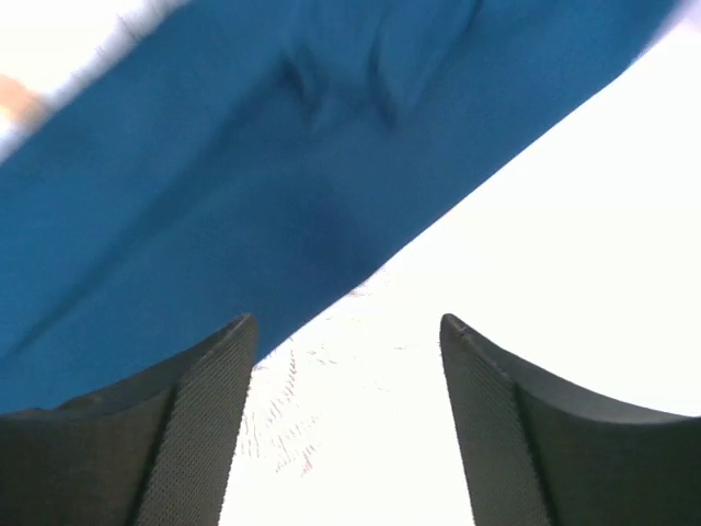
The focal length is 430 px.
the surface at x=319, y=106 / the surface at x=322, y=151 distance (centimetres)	2.9
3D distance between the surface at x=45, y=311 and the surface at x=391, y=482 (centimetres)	27.4
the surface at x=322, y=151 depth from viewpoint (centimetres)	28.0
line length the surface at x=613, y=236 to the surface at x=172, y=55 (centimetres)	34.1
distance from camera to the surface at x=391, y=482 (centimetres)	32.3
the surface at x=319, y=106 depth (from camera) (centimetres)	27.9
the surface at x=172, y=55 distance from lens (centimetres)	28.3
